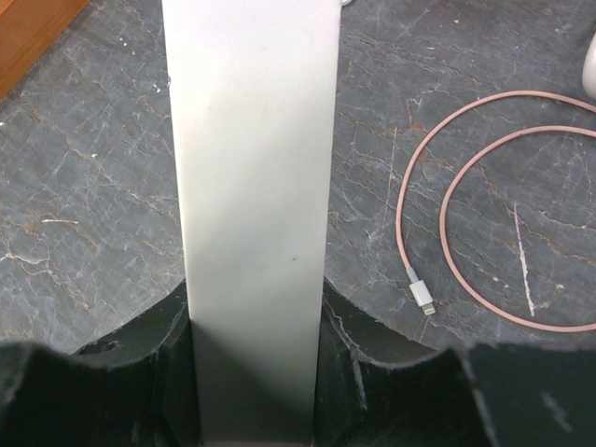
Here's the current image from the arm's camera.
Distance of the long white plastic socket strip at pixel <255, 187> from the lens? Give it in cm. 8.1 cm
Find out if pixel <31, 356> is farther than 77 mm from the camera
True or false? false
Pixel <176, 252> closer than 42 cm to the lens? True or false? true
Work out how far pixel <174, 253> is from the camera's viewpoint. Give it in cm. 28.4 cm
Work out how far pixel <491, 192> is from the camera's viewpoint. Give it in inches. 10.5 in
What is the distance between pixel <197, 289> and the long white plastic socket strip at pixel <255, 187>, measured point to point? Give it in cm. 2.7 cm
